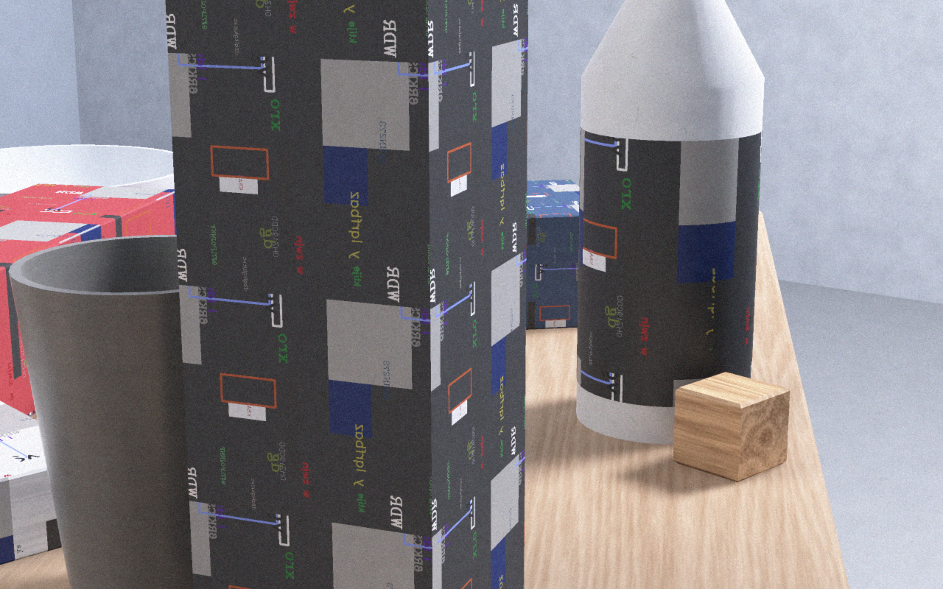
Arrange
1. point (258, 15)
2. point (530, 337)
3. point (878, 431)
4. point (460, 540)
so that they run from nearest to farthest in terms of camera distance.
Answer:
point (258, 15), point (460, 540), point (530, 337), point (878, 431)

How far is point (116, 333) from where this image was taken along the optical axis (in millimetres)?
424

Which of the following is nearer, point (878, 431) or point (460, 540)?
point (460, 540)

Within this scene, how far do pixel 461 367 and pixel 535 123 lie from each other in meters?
3.674

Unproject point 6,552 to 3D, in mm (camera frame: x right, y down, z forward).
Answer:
(-146, 81, 504)

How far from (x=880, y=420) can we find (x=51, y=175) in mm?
2031

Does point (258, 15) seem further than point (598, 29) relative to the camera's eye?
No

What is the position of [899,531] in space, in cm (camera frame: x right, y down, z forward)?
(60.9, 33.7, 227.2)

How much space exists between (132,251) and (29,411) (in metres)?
0.181

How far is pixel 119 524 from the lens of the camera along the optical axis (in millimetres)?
445

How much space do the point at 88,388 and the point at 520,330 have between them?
0.118 metres

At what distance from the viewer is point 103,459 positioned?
43.8cm

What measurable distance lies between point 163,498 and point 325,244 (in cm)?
10.7

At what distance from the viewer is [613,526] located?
0.534 m

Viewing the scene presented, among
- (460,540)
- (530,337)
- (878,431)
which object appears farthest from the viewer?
(878,431)

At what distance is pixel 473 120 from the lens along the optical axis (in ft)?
1.270

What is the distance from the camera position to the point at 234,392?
1.301 ft

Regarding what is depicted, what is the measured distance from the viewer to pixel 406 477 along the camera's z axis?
0.385 metres

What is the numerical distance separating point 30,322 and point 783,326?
43.6 cm

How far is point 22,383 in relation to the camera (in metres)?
0.637

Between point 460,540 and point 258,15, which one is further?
point 460,540

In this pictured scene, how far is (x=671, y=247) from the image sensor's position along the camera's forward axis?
1.948 feet

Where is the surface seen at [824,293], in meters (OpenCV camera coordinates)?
(0.796, -0.002, 3.607)
